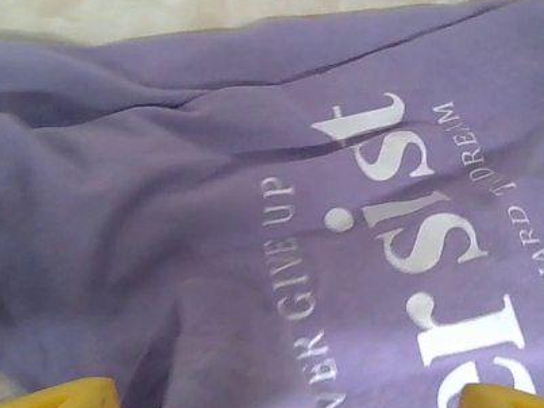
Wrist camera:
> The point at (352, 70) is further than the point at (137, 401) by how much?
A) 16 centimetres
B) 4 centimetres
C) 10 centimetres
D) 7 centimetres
D) 7 centimetres
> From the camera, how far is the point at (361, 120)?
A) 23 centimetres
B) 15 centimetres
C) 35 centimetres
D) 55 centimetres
A) 23 centimetres
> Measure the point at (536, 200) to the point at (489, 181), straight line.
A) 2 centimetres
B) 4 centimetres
A) 2 centimetres
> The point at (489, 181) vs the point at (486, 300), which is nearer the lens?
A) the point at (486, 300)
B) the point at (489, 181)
A) the point at (486, 300)
